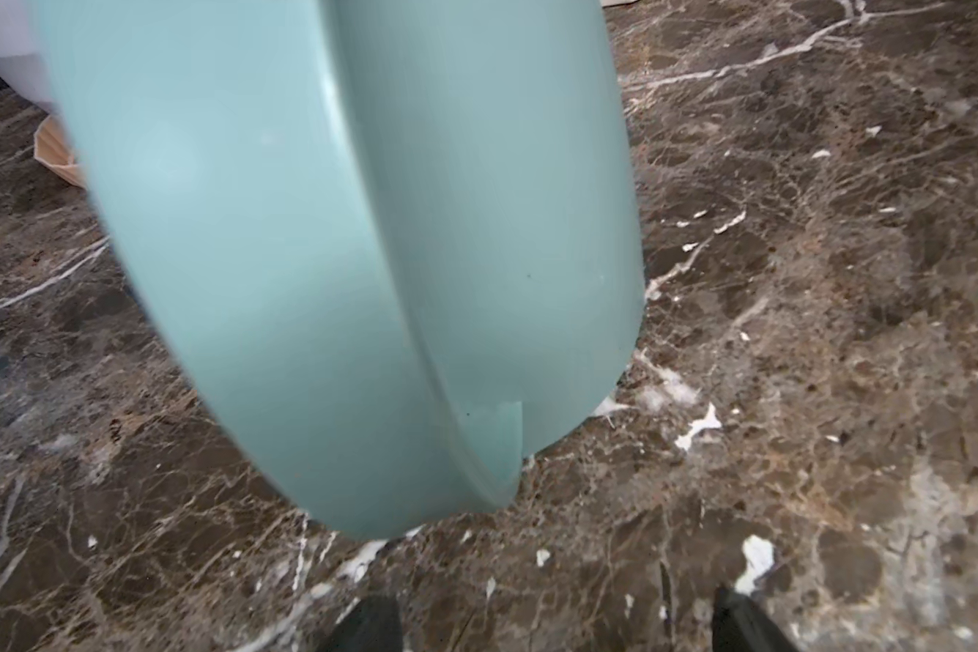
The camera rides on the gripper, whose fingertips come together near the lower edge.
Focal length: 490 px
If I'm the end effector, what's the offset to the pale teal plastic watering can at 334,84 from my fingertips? left 1.9 cm, up 8.7 cm, back 1.4 cm
